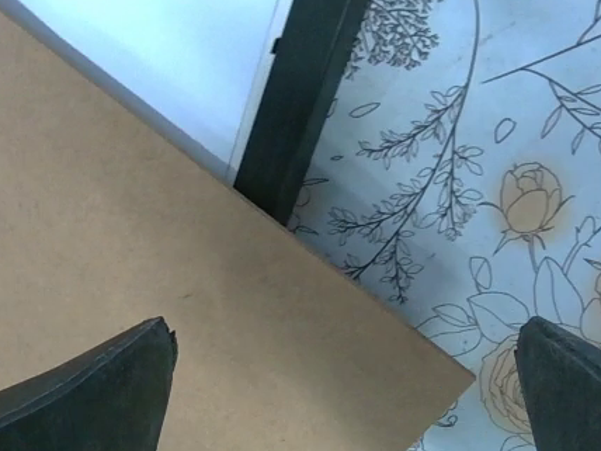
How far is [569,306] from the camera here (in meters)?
0.162

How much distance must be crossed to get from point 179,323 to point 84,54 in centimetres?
9.0

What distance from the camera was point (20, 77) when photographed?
20.0cm

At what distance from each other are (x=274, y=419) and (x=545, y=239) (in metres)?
0.100

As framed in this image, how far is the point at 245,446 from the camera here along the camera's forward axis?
200 millimetres

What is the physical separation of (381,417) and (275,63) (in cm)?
10.5

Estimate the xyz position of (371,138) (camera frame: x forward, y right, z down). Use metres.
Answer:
(0.173, 0.020, -0.025)

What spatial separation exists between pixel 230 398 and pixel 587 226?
0.396 ft

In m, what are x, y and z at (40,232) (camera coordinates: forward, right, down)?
(0.215, -0.089, 0.003)

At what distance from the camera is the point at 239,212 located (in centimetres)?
17.6

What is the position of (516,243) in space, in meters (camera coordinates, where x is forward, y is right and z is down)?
(0.164, 0.060, 0.005)

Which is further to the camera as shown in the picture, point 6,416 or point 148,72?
point 148,72

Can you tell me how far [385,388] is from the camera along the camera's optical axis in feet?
0.560

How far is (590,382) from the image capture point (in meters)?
0.099

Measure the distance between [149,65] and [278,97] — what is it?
0.045 metres

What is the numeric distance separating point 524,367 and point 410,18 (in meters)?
0.094

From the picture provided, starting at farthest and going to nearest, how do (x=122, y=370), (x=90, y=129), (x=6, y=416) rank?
(x=90, y=129) > (x=122, y=370) > (x=6, y=416)

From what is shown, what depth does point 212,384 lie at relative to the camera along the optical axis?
0.651 ft

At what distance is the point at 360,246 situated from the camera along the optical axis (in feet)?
0.600

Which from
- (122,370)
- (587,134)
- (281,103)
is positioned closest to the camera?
(122,370)

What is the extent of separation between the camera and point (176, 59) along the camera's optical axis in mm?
185

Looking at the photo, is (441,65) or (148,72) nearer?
(441,65)

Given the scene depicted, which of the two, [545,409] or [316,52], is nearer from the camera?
[545,409]
